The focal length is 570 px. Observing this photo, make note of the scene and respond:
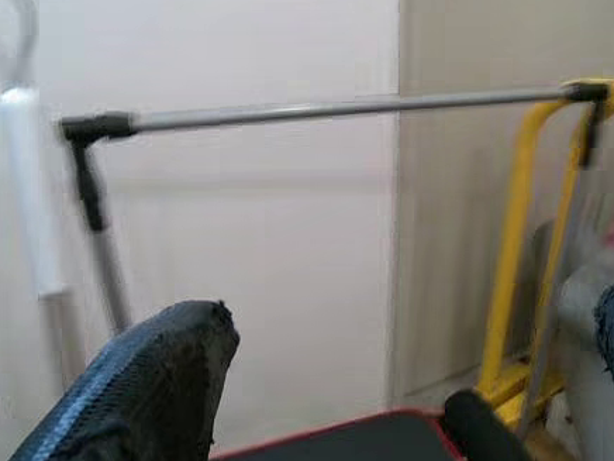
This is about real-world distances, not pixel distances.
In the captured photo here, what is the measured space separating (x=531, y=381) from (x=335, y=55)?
59.0 cm

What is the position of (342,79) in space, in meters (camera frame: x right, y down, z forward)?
(0.051, -0.207, 0.798)

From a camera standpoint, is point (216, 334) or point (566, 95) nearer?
point (216, 334)

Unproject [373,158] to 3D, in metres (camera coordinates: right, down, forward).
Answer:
(0.102, -0.108, 0.862)

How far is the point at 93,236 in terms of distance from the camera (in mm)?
605

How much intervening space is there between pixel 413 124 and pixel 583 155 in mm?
253

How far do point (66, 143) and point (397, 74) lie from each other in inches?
18.10

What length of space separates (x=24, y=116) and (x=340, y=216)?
528 mm

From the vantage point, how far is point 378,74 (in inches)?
32.12

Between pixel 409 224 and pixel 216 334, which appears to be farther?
pixel 409 224

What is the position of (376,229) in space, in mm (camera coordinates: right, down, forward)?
(112, -2, 913)

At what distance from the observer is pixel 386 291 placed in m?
0.971

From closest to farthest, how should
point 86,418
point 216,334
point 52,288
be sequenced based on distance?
point 86,418 → point 216,334 → point 52,288

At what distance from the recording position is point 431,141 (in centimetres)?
96.0

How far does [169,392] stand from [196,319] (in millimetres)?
15

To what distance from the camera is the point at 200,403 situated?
8.8cm

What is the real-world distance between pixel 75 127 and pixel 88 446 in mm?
561

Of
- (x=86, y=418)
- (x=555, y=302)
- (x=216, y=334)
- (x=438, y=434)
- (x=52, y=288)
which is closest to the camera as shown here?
(x=86, y=418)

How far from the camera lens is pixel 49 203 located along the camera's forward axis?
422 millimetres

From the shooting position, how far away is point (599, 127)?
0.748m

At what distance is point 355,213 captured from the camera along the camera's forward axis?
88.5 centimetres

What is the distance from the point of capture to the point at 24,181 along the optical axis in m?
0.416

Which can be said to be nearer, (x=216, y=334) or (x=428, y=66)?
(x=216, y=334)
